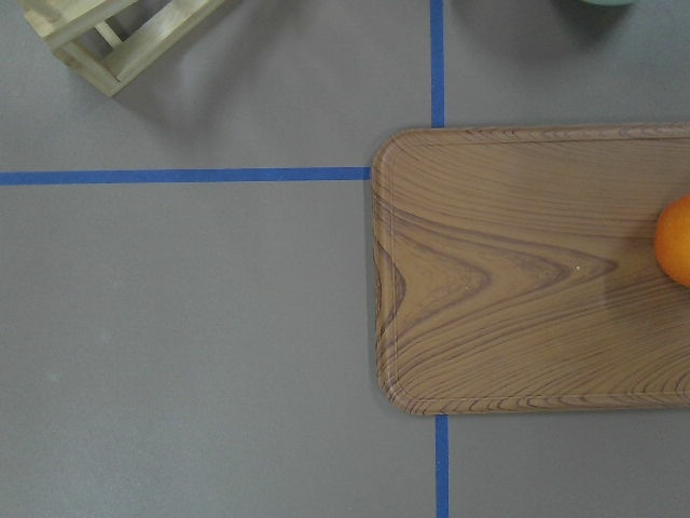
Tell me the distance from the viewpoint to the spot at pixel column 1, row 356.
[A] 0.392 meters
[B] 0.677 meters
A
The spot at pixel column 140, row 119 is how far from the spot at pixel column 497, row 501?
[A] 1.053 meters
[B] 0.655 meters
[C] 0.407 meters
C
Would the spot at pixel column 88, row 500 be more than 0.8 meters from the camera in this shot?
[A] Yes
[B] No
B
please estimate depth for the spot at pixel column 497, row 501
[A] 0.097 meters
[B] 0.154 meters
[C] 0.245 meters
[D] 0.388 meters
D
